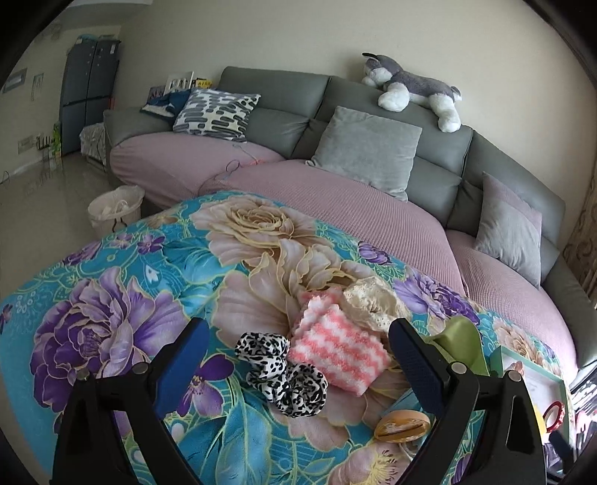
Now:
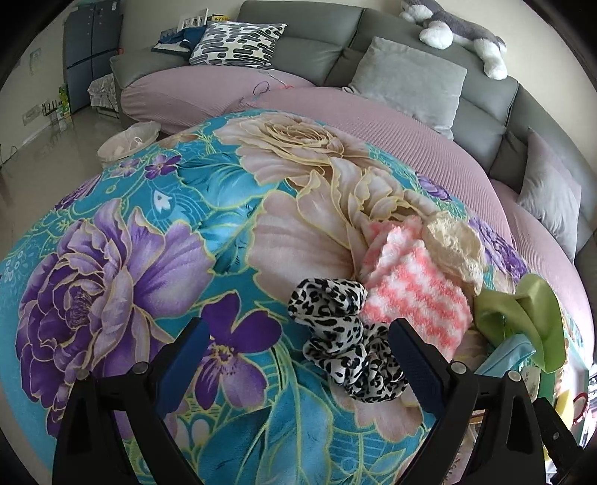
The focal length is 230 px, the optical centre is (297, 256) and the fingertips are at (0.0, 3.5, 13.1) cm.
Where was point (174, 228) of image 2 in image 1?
[161, 296]
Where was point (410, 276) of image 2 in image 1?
[326, 330]
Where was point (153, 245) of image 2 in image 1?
[146, 306]
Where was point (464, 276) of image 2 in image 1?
[373, 327]
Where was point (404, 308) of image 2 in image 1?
[323, 354]
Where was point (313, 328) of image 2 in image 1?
[250, 362]
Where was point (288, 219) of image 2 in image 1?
[242, 292]
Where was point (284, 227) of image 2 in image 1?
[238, 298]
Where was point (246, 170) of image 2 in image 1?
[213, 254]
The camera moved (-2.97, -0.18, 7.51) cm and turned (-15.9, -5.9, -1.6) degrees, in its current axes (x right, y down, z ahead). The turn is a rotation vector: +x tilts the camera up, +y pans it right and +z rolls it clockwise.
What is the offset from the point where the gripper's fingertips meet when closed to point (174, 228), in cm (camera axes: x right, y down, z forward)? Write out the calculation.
Match in image 1: (161, 296)
Lens distortion: too large to triangulate
Depth ≈ 16.8 cm
Right of the camera ≈ -10.1 cm
Down from the camera ≈ -2.3 cm
From the fingertips = (right, down, depth) − fingertips = (-10.1, -2.3, 16.8) − (0.0, 3.5, 13.1) = (-10.1, -5.8, 3.7) cm
Would the fingertips close on that exact spot? no
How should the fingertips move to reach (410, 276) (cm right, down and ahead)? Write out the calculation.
Match in image 1: (326, 330)
Lens distortion: too large to triangulate
Depth ≈ 14.9 cm
Right of the camera ≈ 8.1 cm
Down from the camera ≈ 1.4 cm
From the fingertips = (right, down, depth) − fingertips = (8.1, 1.4, 14.9) − (0.0, 3.5, 13.1) = (8.1, -2.1, 1.8) cm
Would the fingertips close on that exact spot? no
